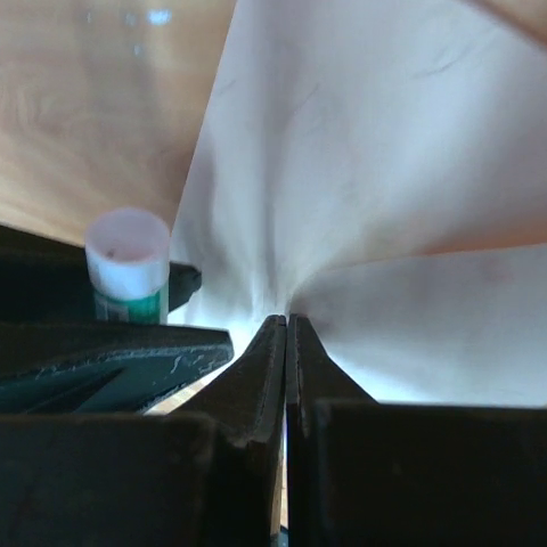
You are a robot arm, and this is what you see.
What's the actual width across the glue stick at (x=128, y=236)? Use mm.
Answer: I'd estimate 19 millimetres.
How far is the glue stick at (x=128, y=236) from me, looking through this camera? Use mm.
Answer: About 116 millimetres.
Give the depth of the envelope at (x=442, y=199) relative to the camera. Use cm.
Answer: 10.6 centimetres, roughly.
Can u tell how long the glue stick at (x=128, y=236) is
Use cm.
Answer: 2.8 centimetres or so.
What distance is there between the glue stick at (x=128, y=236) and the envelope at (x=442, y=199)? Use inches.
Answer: About 2.9 inches, straight-line.
